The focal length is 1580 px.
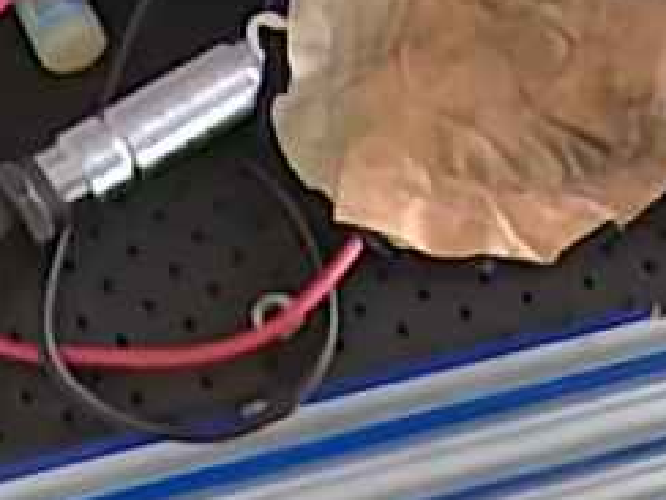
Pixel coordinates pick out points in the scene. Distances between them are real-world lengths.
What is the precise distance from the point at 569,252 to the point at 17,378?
0.627ft

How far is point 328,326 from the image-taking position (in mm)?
528

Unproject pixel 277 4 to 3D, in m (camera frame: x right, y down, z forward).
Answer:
(-0.020, -0.088, 0.566)

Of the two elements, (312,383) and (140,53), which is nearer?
(312,383)

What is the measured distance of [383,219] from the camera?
1.784ft

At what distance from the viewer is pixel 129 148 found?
21.44 inches

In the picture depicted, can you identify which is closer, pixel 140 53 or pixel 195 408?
pixel 195 408

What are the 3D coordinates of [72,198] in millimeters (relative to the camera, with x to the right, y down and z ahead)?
(-87, -17, 535)

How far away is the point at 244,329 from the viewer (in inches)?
20.62

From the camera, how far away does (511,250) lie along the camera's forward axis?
0.543 meters

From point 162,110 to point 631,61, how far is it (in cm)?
16.7

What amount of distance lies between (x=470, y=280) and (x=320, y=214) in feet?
0.187

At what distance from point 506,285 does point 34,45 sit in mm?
198

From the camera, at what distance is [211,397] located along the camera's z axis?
52.1 centimetres

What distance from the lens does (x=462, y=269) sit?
1.778 ft

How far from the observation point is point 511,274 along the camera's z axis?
542 millimetres

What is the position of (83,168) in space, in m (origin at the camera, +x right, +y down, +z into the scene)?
(-0.084, -0.028, 0.538)

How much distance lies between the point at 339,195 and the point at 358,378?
0.066 meters

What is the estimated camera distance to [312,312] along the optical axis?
52.8 centimetres

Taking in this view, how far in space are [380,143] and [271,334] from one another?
0.273ft
